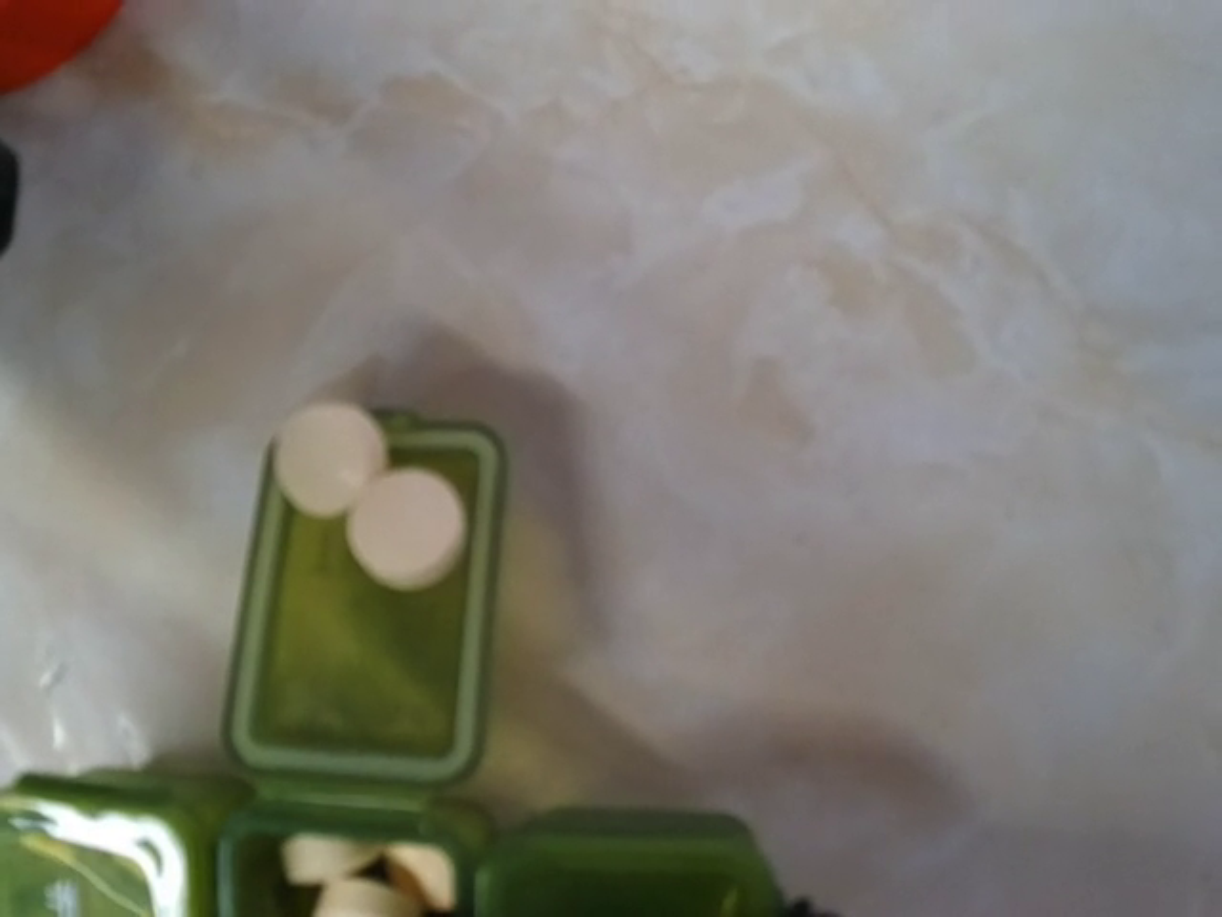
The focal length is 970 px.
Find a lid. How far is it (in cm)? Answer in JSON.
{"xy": [358, 673], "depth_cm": 10.0}
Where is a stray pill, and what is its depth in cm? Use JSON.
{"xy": [329, 447], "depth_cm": 10.4}
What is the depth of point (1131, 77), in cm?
12.1
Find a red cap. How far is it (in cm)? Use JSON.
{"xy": [44, 33], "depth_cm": 13.9}
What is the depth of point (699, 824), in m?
0.093
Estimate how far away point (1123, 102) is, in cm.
12.1
